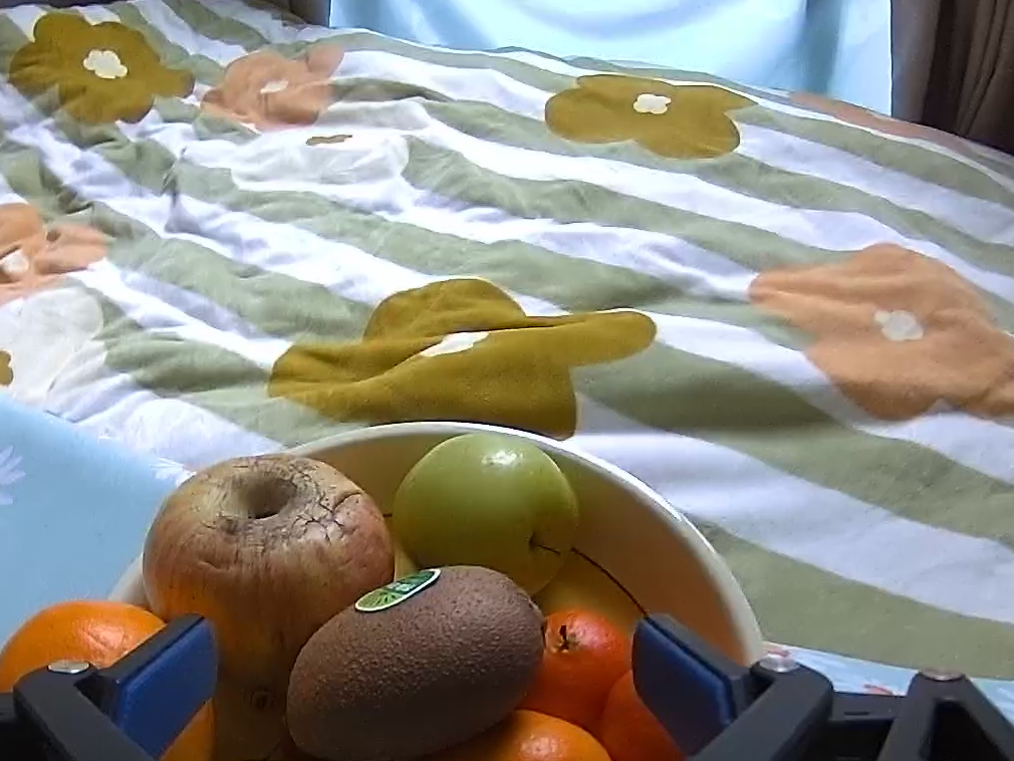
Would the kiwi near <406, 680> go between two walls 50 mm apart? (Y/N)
Y
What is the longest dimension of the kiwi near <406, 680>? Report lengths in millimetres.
about 65 mm
